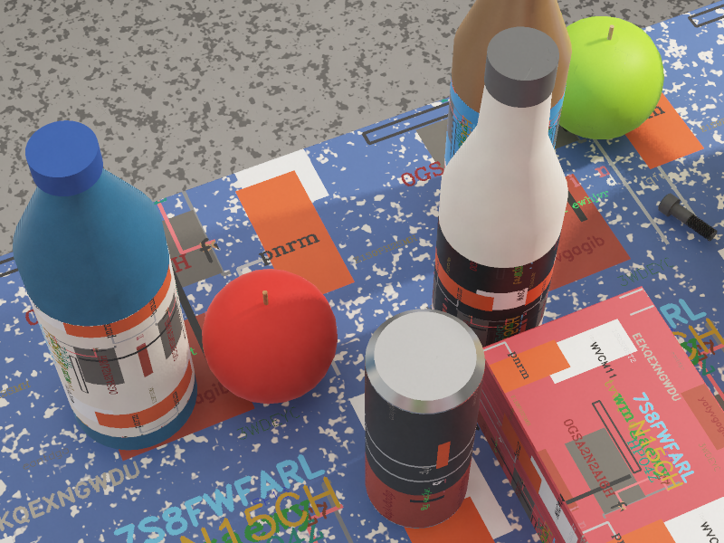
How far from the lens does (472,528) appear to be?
698 mm

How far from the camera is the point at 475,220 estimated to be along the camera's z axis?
0.627 metres

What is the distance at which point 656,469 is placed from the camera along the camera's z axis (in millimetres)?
645

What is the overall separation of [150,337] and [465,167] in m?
0.168

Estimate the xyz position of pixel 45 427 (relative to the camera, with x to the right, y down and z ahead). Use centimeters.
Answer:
(-16.9, 8.3, 73.0)

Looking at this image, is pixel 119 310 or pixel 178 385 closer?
pixel 119 310

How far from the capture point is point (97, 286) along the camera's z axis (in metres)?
0.597

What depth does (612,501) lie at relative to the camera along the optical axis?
0.636 meters

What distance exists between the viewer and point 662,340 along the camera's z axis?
68.3 centimetres

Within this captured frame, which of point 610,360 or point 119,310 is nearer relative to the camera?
point 119,310

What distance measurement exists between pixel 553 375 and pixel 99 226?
0.235m

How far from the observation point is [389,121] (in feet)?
2.774

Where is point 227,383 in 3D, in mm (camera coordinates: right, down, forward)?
(-69, 58, 706)

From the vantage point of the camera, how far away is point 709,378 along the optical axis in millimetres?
745

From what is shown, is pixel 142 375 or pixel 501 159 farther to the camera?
pixel 142 375

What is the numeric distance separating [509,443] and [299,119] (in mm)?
1028

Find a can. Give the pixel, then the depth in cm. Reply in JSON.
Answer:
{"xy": [421, 415], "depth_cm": 59.0}

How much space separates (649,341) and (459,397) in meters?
0.139
